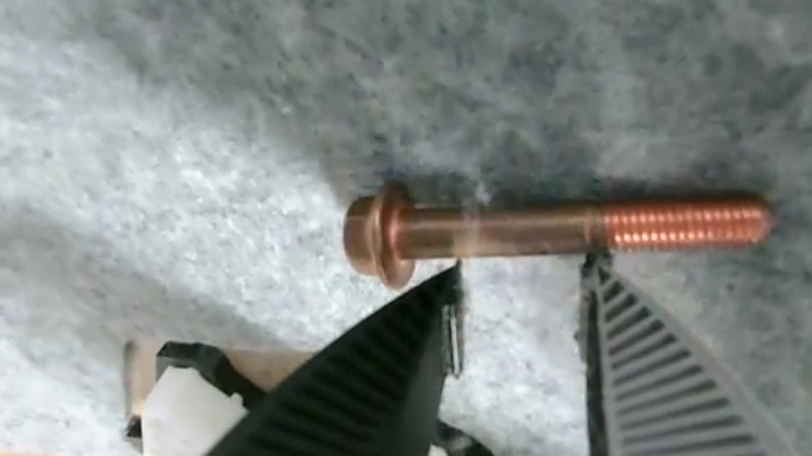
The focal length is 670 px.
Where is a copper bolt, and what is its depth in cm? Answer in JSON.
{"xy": [556, 227], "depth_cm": 12.2}
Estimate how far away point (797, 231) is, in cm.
11.7
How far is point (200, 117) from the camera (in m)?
0.142
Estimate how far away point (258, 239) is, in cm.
16.1
